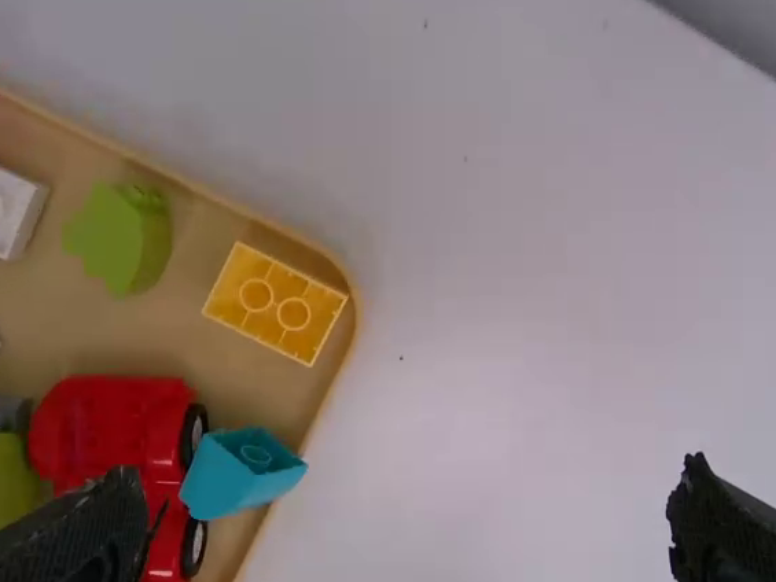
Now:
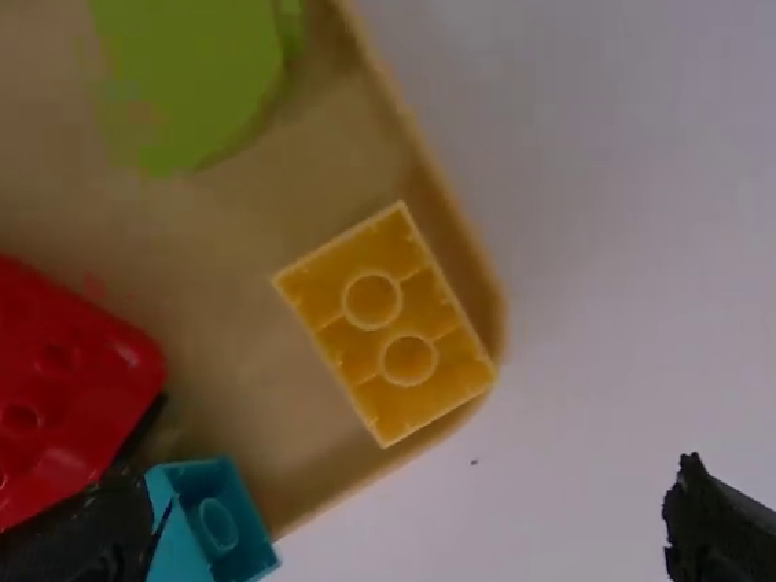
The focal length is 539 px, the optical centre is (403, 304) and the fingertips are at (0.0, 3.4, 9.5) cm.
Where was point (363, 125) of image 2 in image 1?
[213, 218]
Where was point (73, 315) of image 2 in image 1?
[132, 387]
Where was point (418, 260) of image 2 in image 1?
[266, 262]
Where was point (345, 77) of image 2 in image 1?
[194, 203]
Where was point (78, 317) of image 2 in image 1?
[135, 386]
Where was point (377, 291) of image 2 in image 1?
[257, 289]
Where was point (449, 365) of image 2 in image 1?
[316, 305]
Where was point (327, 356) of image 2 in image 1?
[254, 335]
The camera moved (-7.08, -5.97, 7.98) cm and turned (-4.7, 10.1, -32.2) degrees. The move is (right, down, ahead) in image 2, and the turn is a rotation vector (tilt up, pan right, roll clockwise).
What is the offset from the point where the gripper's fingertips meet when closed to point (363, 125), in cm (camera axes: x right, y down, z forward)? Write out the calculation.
Match in image 1: (213, 218)
Lens distortion: small
Corrected for the turn = (213, 218) rotated by (4.7, -10.1, 32.2) degrees = (195, 41)
Shift in x = 195 - 363 = -168 px
Pixels from centre = 195 - 403 = -208 px
Depth = (focal length * move right - pixels from centre * move ahead) / shift = (539 * (-7.08) - (-208) * 7.98) / (-168) = (-3816.12 - (-1659.84)) / (-168) = -2156.28 / (-168) = 12.8 cm
Right of the camera = (x - centre x) * depth / focal length = (363 - 403) * 12.8 / 539 = -0.9 cm
Down from the camera = (y - centre y) * depth / focal length = (125 - 304) * 12.8 / 539 = -4.3 cm
From the fingertips = (right, down, depth) - fingertips = (-0.9, -4.3, 12.8) - (0.0, 3.4, 9.5) = (-0.9, -7.7, 3.3) cm
Is that point where the fingertips would close? no
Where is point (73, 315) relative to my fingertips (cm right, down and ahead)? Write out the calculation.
Match in image 1: (132, 387)
Lens distortion: small
Corrected for the turn = (132, 387) rotated by (4.7, -10.1, 32.2) degrees = (13, 148)
Shift in y = 148 - 315 = -167 px
Pixels from centre = 148 - 304 = -156 px
Depth = (focal length * move down - pixels from centre * move ahead) / shift = (539 * (-5.97) - (-156) * 7.98) / (-167) = (-3217.83 - (-1244.88)) / (-167) = -1972.95 / (-167) = 11.8 cm
Right of the camera = (x - centre x) * depth / focal length = (73 - 403) * 11.8 / 539 = -7.2 cm
Down from the camera = (y - centre y) * depth / focal length = (315 - 304) * 11.8 / 539 = 0.2 cm
From the fingertips = (right, down, depth) - fingertips = (-7.2, 0.2, 11.8) - (0.0, 3.4, 9.5) = (-7.2, -3.2, 2.3) cm
Is that point where the fingertips would close? no
